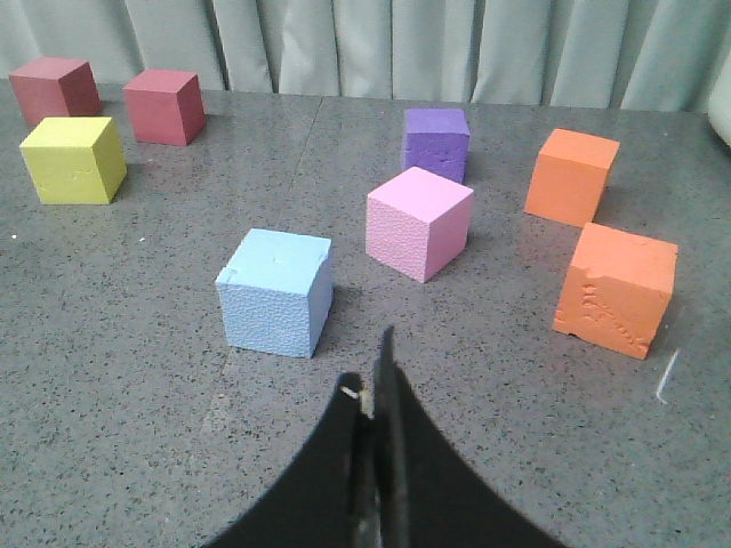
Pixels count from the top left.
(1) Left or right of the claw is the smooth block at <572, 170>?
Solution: Right for the smooth block at <572, 170>.
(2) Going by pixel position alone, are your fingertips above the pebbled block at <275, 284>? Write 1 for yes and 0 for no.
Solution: 0.
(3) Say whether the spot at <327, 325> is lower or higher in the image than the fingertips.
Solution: The spot at <327, 325> is higher in the image.
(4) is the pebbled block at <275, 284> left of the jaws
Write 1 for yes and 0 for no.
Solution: 1
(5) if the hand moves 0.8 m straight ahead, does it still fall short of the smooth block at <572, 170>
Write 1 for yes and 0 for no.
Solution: 0
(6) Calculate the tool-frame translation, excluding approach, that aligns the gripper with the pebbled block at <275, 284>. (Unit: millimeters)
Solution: It's 59 mm left and 67 mm down.
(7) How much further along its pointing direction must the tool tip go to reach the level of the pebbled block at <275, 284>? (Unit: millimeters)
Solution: 227 mm more.
